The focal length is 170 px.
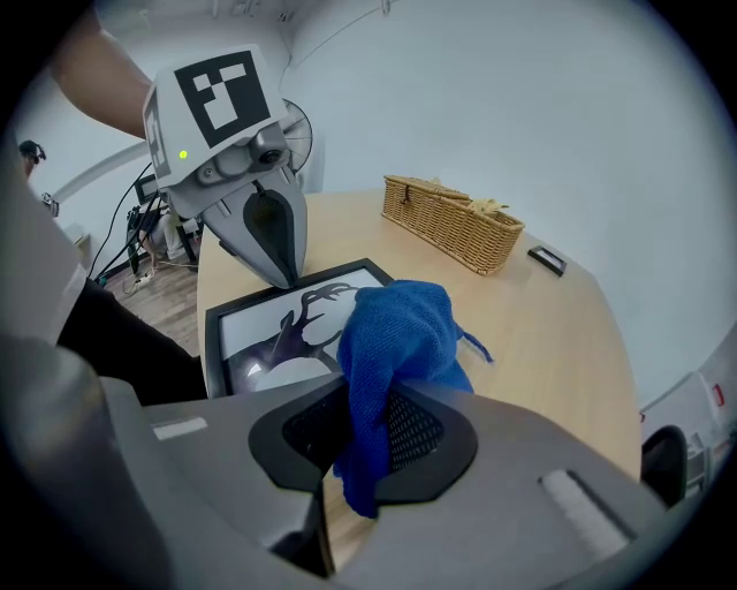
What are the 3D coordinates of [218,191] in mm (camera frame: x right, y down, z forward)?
(-108, -72, 93)

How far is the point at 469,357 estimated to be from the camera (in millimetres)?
146

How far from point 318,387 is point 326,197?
0.611 metres

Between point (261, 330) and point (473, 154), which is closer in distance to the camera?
point (261, 330)

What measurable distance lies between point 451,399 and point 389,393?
0.105 feet

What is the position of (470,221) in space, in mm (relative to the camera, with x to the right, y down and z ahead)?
(166, -110, 245)

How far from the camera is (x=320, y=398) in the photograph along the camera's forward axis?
0.071 meters

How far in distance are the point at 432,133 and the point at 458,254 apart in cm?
86.9

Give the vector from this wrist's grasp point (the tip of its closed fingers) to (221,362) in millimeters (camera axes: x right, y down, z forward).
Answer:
(-108, 4, 3)

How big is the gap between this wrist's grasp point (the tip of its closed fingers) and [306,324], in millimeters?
69

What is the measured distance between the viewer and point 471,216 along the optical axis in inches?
9.43

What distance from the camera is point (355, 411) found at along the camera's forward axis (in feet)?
0.264

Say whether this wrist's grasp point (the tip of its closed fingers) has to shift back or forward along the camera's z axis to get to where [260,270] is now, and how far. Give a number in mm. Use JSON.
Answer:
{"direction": "forward", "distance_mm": 34}

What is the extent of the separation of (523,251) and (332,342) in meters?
0.543

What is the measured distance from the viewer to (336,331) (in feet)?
0.492

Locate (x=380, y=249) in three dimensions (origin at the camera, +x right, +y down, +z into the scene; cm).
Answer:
(2.3, -6.9, 28.8)

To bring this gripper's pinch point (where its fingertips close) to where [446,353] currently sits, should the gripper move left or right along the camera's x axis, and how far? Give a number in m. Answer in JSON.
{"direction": "right", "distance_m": 0.059}

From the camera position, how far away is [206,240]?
11.07 inches

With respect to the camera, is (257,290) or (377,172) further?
(377,172)

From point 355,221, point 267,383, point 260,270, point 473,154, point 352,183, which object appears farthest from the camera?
point 352,183

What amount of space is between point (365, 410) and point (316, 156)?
2.073 m

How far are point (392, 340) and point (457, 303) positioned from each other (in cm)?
14.9

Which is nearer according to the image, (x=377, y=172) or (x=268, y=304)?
(x=268, y=304)

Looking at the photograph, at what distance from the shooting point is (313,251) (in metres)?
0.266

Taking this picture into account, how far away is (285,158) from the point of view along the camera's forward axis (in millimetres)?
123

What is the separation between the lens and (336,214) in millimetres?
410

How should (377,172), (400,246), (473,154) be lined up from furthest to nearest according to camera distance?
(377,172), (473,154), (400,246)
